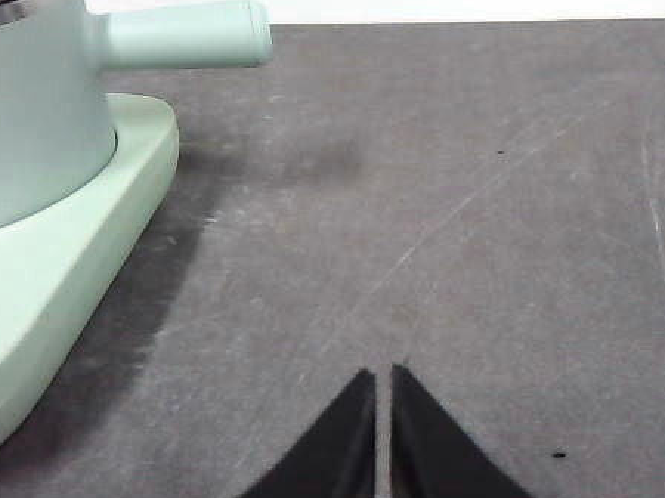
Which has the larger distance to the camera, the surface at 615,194 or the surface at 544,494? -> The surface at 615,194
Which has the larger distance to the camera, the surface at 251,429 or the surface at 569,235? -> The surface at 569,235
Which has the larger distance to the camera, the surface at 611,114 or the surface at 147,353? -> The surface at 611,114
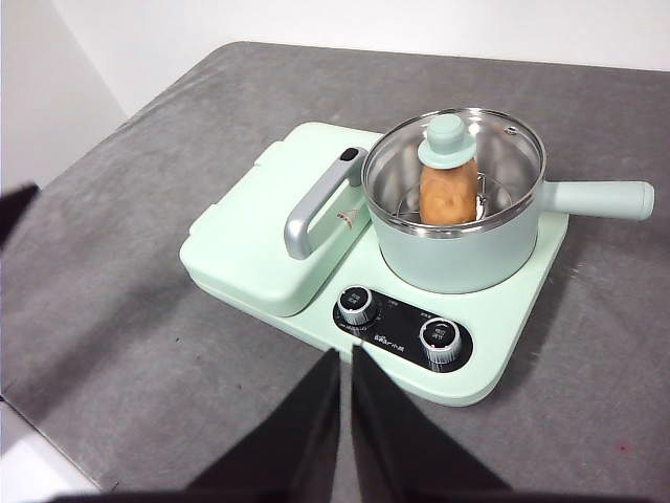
Which has the larger distance to the camera, the surface at 392,117 or the surface at 405,324? -> The surface at 392,117
Which has the larger distance to the camera, the surface at 206,393 or the surface at 154,288? -> The surface at 154,288
Which has the larger distance to the camera, the surface at 251,214 or the surface at 419,284? -> The surface at 251,214
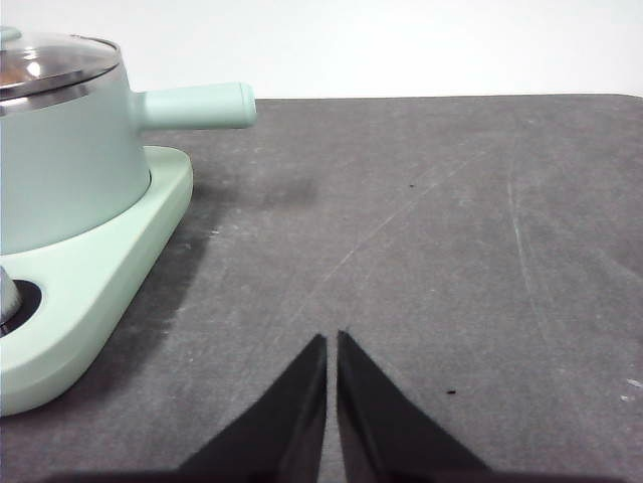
Which has the larger distance to the camera, the surface at 213,187 or the surface at 457,385? -> The surface at 213,187
Which has the larger distance to the camera, the surface at 586,391 or the surface at 210,447? -> The surface at 586,391
Which has the larger distance to the camera, the surface at 64,74 or the surface at 434,29? -> The surface at 434,29
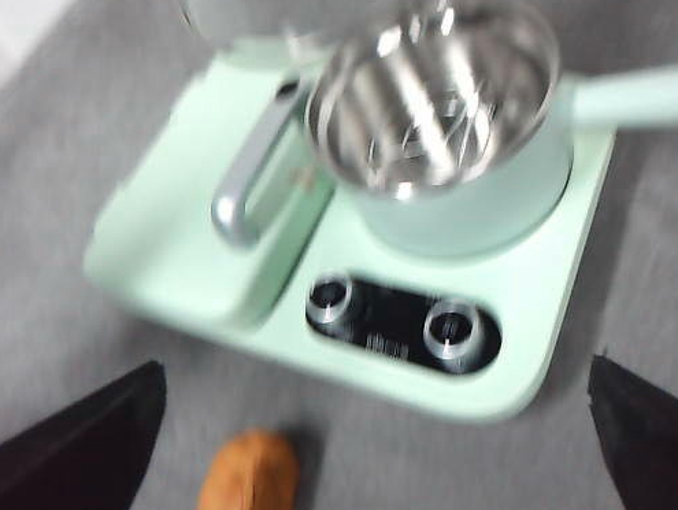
Which has the larger distance to the camera, the surface at 104,144 or the surface at 565,476? -> The surface at 104,144
Which has the larger distance to the camera, the surface at 10,337 or the surface at 662,221? -> The surface at 10,337
